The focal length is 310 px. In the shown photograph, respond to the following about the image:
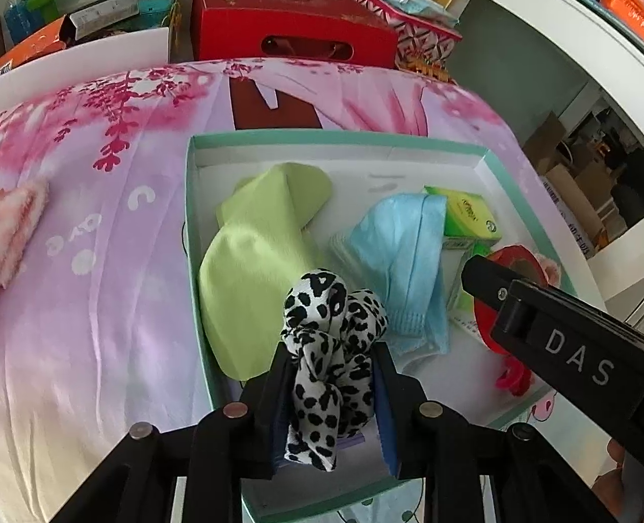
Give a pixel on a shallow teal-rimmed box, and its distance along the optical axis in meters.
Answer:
[191,226], 0.166 meters

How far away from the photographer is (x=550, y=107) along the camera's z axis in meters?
1.138

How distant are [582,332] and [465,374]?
147 millimetres

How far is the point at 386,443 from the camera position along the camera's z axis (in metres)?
0.073

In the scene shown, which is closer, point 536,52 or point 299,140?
point 299,140

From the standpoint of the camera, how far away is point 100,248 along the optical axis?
0.539 feet

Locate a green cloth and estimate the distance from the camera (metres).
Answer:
(255, 262), 0.146 metres

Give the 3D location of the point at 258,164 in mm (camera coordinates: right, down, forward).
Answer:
(-48, -74, 229)

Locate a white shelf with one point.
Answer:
[601, 43]

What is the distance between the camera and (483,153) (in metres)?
0.293

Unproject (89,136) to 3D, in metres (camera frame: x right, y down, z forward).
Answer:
(-0.203, -0.110, 0.202)

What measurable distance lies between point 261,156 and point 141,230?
0.104 m

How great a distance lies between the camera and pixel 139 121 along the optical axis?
224 mm

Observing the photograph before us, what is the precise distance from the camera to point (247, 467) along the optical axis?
0.206 feet

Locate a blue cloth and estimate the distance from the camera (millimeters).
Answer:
(403, 253), 150 millimeters

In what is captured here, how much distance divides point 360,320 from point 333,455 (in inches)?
1.97

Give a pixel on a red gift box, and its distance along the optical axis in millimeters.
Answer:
[291, 25], 362 millimeters

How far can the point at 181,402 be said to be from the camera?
139 mm

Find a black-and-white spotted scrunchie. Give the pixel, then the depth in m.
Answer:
(328, 355), 0.101 m

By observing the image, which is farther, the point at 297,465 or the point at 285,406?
the point at 297,465

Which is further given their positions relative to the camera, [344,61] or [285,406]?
[344,61]

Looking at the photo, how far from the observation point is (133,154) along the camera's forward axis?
8.11 inches

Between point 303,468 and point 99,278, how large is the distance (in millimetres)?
160
